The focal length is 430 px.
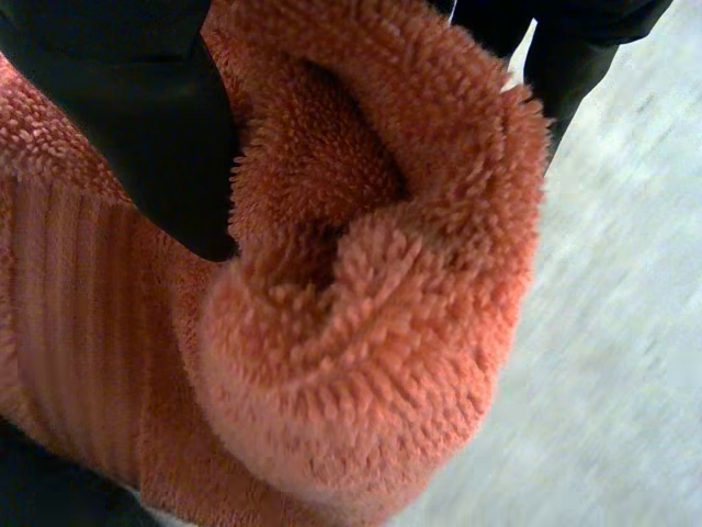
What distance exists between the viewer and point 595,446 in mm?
530

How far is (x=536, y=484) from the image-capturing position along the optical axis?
0.516 m

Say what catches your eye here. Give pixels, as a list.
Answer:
- bunched orange towel [362,331]

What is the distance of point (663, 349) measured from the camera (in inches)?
21.91

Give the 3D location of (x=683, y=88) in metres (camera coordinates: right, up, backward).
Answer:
(0.478, 0.243, -0.608)

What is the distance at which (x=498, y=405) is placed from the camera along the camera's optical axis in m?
0.521

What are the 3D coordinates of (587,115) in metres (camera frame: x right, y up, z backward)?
(0.327, 0.196, -0.584)

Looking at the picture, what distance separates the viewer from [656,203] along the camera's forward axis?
0.581m

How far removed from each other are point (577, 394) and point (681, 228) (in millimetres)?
272

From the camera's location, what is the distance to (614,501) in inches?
20.66

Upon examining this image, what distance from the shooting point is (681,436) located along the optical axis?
0.545 metres

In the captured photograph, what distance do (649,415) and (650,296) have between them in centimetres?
15.1

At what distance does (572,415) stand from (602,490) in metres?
0.096

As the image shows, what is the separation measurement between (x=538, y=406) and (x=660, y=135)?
0.412 metres

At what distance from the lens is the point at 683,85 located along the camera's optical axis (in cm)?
60.8
